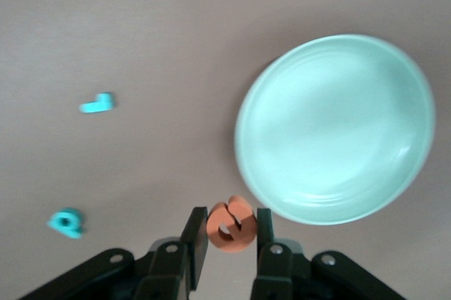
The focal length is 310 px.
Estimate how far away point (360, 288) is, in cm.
9.4
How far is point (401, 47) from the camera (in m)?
0.308
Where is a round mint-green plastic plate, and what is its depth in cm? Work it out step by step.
Pixel: (335, 124)
Endpoints: (236, 129), (433, 129)
Span in the image = 433 - 236 = 197 px
Physical span: about 20.2 cm
Distance from the camera = focal length * physical span / span in the image = 310 * 20.2 / 197 = 31.8 cm
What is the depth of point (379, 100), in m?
0.314
